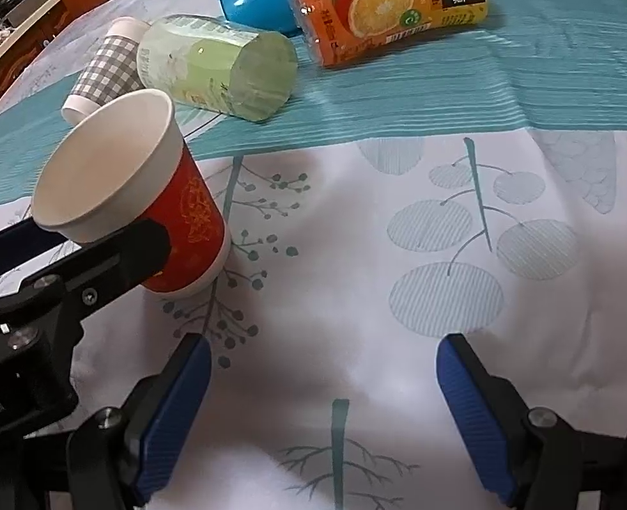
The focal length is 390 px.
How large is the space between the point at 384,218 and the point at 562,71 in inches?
6.33

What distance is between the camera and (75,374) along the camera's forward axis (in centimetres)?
17.1

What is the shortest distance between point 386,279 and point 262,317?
0.176 feet

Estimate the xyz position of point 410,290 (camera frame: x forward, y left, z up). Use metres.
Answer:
(0.152, -0.038, -0.014)

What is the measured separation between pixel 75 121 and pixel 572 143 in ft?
1.103

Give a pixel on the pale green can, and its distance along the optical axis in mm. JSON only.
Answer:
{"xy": [220, 67], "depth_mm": 193}

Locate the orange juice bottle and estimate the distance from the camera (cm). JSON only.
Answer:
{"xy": [390, 3], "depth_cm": 19.9}

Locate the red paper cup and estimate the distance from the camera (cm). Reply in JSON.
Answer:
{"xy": [137, 192], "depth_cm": 11.9}

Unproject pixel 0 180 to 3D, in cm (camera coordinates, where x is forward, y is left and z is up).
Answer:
(32.4, 34.7, 7.7)

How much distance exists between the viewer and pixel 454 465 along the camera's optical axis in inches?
4.45

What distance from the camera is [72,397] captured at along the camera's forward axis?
0.222ft

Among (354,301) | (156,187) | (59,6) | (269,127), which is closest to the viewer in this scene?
(156,187)

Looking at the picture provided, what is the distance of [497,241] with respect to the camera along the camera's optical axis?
15.1 centimetres

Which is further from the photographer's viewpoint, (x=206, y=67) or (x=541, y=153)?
(x=206, y=67)

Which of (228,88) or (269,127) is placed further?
(269,127)

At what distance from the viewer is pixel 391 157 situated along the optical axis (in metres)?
0.189

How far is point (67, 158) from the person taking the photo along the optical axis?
142mm

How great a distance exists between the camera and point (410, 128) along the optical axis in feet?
0.643

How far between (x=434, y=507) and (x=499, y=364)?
0.056 m

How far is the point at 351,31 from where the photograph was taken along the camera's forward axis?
0.208m
